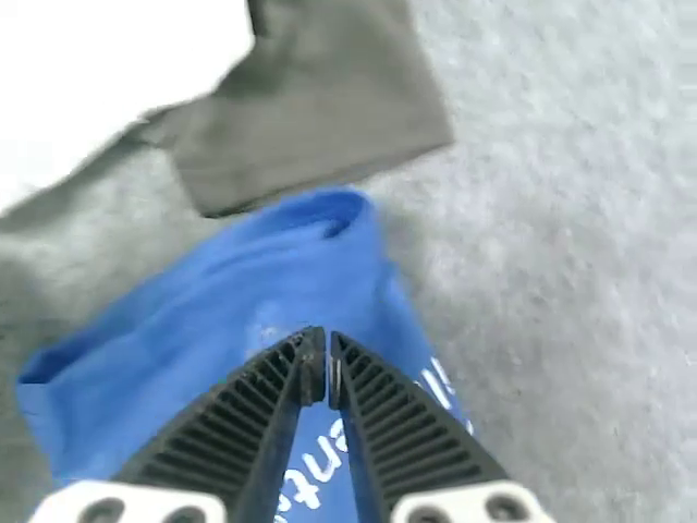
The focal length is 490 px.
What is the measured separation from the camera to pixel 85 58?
0.532ft

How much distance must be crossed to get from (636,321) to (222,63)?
214mm

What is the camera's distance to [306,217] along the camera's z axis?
0.18 meters

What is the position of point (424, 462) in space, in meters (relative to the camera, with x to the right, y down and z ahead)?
(0.011, 0.035, 0.085)

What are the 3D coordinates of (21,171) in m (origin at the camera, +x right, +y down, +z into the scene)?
(-0.115, -0.031, 0.167)

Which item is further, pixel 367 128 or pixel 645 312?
pixel 645 312

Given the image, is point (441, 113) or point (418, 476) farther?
point (441, 113)

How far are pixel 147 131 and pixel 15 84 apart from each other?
42mm

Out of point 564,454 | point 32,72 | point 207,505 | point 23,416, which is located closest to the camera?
point 207,505

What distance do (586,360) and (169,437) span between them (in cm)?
20.2

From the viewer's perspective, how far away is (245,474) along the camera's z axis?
83mm

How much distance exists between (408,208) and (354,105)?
0.161 feet

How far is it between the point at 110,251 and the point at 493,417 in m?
0.18

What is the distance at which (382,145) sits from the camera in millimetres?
208

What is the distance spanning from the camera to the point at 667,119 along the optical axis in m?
0.23

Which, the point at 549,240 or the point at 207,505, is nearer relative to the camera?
the point at 207,505

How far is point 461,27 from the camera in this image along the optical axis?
21.2cm

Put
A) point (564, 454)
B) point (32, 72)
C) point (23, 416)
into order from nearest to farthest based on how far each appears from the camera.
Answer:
point (32, 72), point (23, 416), point (564, 454)

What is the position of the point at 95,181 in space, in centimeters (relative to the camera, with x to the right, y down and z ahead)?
(-10.3, -3.1, 19.2)

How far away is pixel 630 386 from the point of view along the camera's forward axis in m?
0.24

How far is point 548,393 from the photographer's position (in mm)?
230

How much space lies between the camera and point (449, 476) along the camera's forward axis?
0.08m

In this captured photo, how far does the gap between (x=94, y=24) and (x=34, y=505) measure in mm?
184
